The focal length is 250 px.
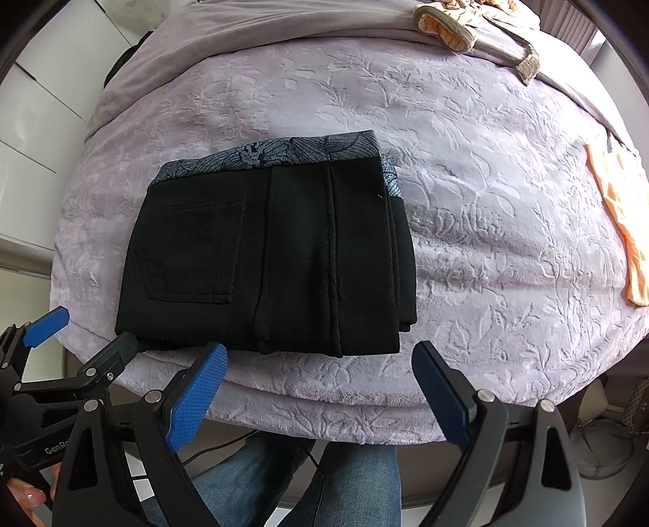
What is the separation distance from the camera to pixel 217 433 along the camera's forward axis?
2.633 feet

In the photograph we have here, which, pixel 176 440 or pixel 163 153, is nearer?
pixel 176 440

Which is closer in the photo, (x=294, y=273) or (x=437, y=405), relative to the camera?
(x=437, y=405)

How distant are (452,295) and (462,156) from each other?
0.174m

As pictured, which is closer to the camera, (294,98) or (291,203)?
(291,203)

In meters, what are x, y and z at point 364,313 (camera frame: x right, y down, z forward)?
(0.030, 0.024, 0.162)

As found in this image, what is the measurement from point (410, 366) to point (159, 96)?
60.9 cm

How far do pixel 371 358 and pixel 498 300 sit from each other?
0.486ft

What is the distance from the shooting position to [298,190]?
198 millimetres

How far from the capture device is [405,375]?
0.199 metres

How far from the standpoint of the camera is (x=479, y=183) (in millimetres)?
229

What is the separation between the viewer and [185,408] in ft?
0.235

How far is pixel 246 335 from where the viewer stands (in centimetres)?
17.2

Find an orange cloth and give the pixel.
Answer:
(621, 219)

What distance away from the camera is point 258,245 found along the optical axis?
0.192 metres

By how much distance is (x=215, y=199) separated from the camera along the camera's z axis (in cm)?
20.9

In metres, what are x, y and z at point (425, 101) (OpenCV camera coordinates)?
(0.150, -0.248, 0.263)

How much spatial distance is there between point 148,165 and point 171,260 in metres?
0.222
